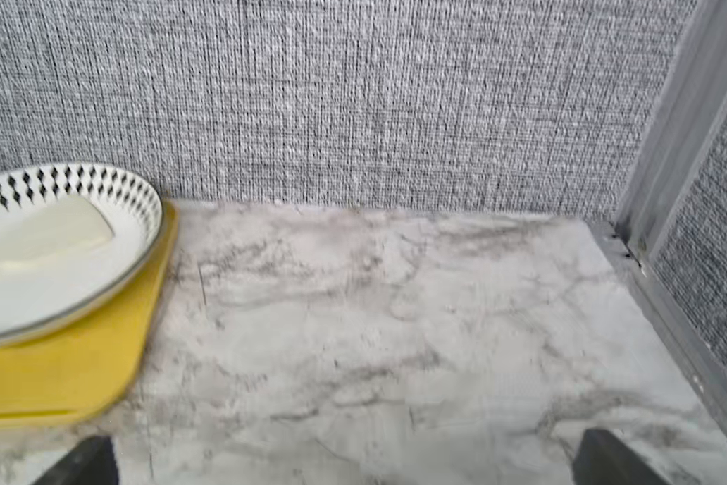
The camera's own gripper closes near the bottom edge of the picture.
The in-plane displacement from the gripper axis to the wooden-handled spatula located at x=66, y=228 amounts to 9.7in to the left and 4.8in down.
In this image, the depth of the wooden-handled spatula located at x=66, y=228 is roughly 16.4in.
